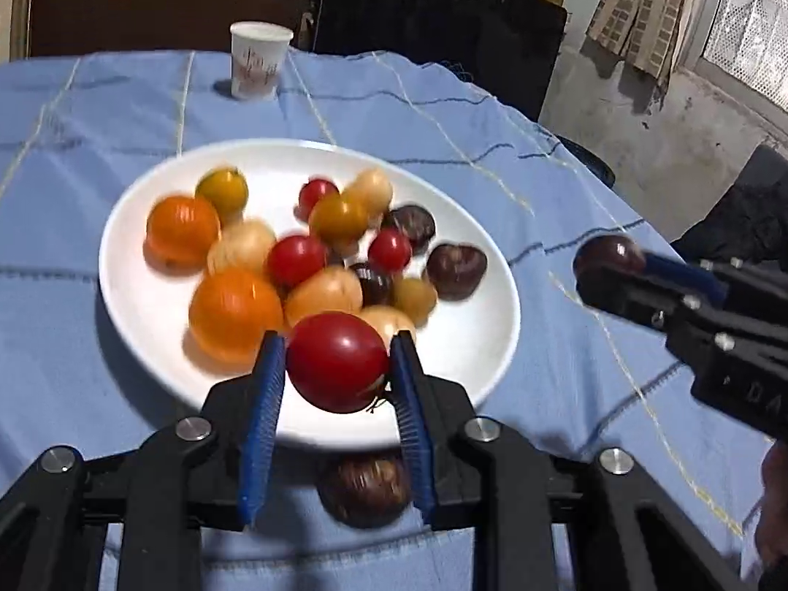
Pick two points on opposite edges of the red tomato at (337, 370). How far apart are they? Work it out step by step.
Real span ≈ 2.8 cm
Edge pixels: (337, 311), (337, 413)
Span in pixels = 413 - 311 = 102 px
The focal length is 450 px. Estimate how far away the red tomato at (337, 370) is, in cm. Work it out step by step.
Distance = focal length * real span / span in pixels = 450 * 2.8 / 102 = 12.4 cm
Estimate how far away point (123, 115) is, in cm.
41.8
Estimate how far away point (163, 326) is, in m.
0.22
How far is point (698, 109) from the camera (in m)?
1.08
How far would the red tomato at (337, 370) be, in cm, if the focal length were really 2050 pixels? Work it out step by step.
Distance = focal length * real span / span in pixels = 2050 * 2.8 / 102 = 56.3 cm
